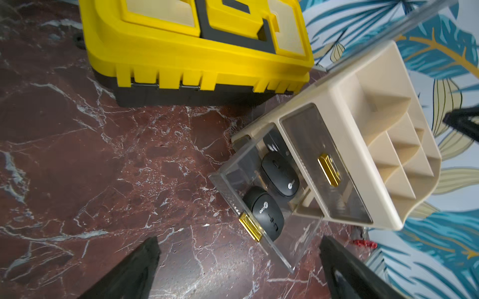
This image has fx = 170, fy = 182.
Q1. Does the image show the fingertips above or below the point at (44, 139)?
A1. In the image, the fingertips are below the point at (44, 139).

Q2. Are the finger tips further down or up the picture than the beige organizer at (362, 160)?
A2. In the picture, the finger tips appear further down.

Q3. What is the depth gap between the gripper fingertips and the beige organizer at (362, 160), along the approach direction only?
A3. About 0.114m along the axis.

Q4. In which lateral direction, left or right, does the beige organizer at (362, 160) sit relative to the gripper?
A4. Right, no doubt.

